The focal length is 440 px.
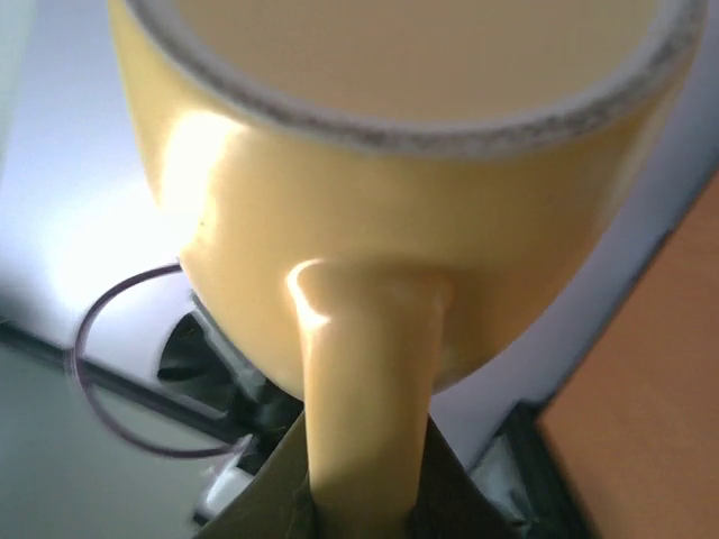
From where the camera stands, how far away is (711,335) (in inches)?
16.71

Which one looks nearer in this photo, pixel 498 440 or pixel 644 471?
pixel 644 471

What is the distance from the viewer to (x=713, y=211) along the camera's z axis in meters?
0.490

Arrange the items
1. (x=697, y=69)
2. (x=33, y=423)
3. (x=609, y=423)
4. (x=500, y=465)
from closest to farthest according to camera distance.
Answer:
(x=609, y=423) → (x=697, y=69) → (x=500, y=465) → (x=33, y=423)

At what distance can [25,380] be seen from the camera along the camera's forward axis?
0.782m

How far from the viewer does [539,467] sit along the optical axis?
1.895 ft

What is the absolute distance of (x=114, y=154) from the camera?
629mm

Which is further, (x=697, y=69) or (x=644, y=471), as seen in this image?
(x=697, y=69)

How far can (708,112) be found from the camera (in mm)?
574

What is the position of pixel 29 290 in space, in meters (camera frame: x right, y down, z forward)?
(-0.538, 0.038, 0.710)

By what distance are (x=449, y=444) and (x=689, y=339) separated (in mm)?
440

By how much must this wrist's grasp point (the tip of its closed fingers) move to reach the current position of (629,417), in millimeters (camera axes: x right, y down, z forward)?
(294, 131, 380)

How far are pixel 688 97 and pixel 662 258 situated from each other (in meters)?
0.224

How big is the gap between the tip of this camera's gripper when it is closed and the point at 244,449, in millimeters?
291

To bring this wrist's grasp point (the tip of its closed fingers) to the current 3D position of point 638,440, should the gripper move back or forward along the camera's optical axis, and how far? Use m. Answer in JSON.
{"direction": "forward", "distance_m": 0.355}

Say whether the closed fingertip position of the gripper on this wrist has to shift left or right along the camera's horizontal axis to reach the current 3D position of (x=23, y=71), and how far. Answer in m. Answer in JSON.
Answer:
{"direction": "left", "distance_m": 0.470}

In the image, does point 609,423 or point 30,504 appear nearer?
point 609,423

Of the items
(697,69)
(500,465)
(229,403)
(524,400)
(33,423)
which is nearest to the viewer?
(229,403)

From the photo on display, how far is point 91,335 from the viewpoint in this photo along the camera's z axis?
730 mm

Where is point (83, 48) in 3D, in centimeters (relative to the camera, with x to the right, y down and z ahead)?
(-37.4, -29.7, 59.0)

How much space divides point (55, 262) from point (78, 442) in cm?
37.1

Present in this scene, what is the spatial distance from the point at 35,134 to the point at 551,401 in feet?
2.869

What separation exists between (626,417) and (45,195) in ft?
2.744

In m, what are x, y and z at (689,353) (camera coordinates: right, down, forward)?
(0.334, 0.087, 0.439)

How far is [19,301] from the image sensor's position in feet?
2.359

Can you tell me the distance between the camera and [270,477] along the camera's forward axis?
6.1 centimetres

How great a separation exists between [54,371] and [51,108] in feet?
1.423
